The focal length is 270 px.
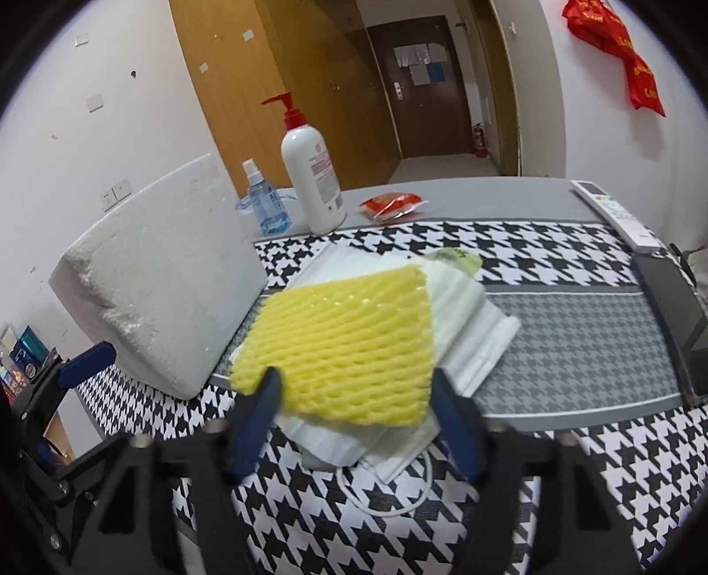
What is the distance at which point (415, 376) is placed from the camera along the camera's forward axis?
0.323 ft

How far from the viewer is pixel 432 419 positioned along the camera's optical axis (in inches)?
5.10

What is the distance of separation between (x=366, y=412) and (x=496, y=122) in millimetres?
2910

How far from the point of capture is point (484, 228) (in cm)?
27.2

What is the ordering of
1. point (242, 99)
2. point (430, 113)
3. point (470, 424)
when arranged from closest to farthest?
point (470, 424) < point (242, 99) < point (430, 113)

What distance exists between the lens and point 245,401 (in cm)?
8.6

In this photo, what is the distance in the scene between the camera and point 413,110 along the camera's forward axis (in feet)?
9.412

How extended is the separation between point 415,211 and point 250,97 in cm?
138.4

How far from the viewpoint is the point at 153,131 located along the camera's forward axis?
90.4cm

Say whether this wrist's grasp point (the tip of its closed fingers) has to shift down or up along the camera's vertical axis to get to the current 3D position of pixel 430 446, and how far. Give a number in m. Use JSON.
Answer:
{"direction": "down", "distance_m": 0.043}

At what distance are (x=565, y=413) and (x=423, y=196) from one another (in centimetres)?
34.0

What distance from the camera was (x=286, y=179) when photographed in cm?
141.4

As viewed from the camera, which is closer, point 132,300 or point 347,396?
point 347,396

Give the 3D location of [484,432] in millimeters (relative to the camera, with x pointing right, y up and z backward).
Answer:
(39, -40, -69)

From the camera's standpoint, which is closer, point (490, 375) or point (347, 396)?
point (347, 396)

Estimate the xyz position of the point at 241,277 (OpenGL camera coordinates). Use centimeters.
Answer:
(-11.5, 2.4, -25.8)

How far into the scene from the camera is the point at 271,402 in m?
0.097

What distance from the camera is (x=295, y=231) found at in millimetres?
398

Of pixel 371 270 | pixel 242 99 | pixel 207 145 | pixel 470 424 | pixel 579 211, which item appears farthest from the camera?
pixel 207 145

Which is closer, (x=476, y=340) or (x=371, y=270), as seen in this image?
(x=476, y=340)

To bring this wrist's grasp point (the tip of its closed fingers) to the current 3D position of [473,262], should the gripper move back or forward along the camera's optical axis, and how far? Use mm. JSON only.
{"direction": "forward", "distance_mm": 21}

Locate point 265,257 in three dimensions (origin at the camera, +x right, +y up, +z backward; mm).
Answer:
(-123, 60, -359)

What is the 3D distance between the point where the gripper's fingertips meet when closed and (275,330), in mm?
52

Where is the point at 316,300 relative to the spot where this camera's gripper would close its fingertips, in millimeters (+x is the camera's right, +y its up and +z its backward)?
(-21, 37, -10)

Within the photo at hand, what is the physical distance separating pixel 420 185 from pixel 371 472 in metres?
0.411

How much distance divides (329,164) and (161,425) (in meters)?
0.362

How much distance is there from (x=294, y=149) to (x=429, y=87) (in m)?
3.584
